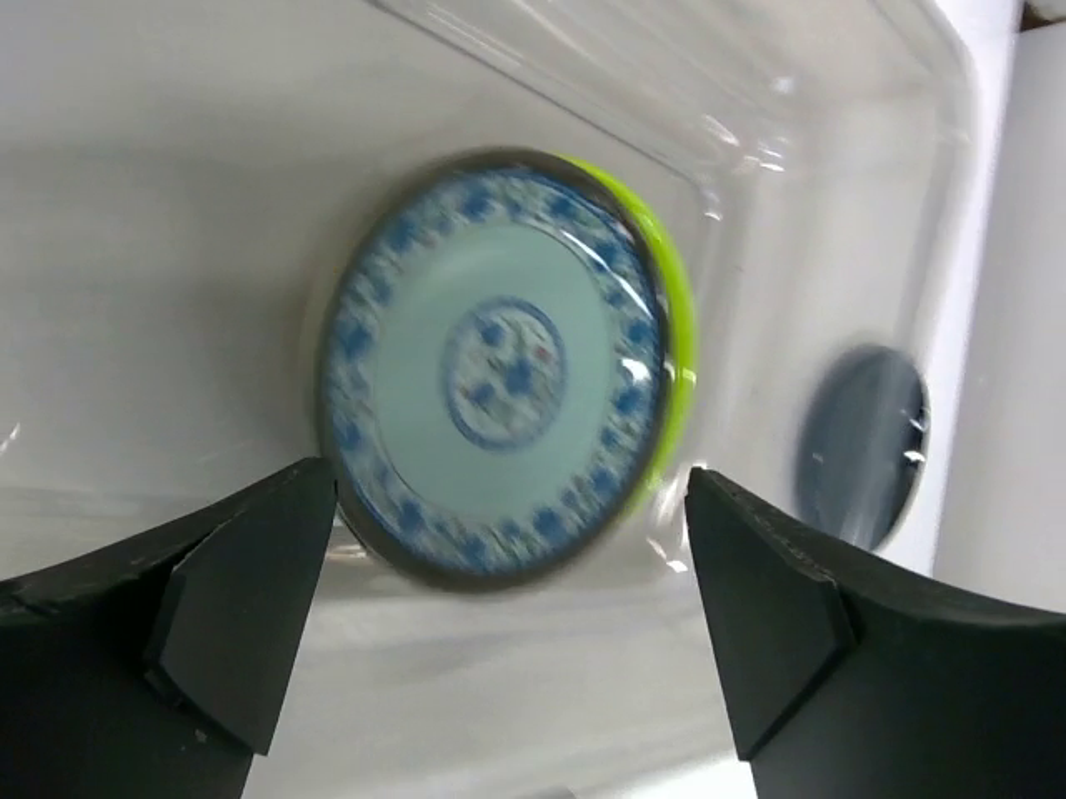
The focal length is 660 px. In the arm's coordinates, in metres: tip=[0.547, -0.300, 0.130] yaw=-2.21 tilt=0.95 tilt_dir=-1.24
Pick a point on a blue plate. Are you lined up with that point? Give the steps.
Blue plate: at (490, 375)
Spot straight below the gripper: (372, 430)
Error right in the picture ≈ 0.045 m
Error up in the picture ≈ 0.015 m
Picture right, in the arm's axes = (cos(yaw), sin(yaw)) = (cos(-2.21), sin(-2.21)) = (-0.597, -0.803)
Picture up, in the arm's axes = (-sin(yaw), cos(yaw)) = (0.803, -0.597)
Move = error right * picture right + error up * picture up = 0.045 * (-0.597, -0.803) + 0.015 * (0.803, -0.597) = (-0.015, -0.045) m
Target = tip + move = (0.547, -0.300) + (-0.015, -0.045) = (0.532, -0.345) m
Distance to move = sqrt((-0.015)^2 + (-0.045)^2) = 0.047 m
Lined up (within 0.02 m)? 0.047 >= 0.02, so no
